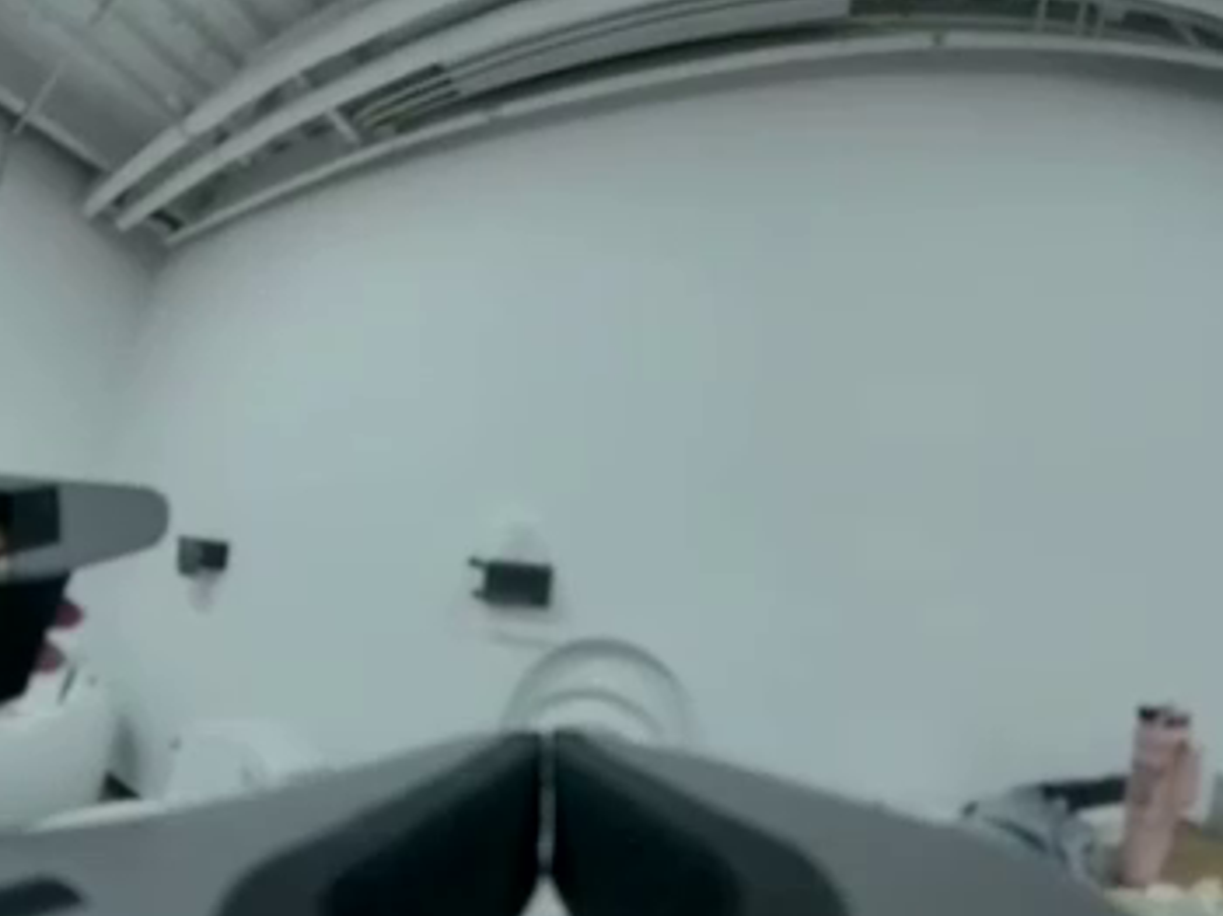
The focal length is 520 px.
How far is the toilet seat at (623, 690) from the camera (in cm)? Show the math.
Actual size: about 28.1 cm
Edges: (523, 678), (682, 698)
Size in the image = sqrt((682 - 523)^2 + (698 - 678)^2) = 160 px
Distance from the camera = focal length * actual size / size in the image = 520 * 28.1 / 160 = 91.3 cm
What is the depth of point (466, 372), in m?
1.384
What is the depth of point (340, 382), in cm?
156.4
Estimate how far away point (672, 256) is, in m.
1.234
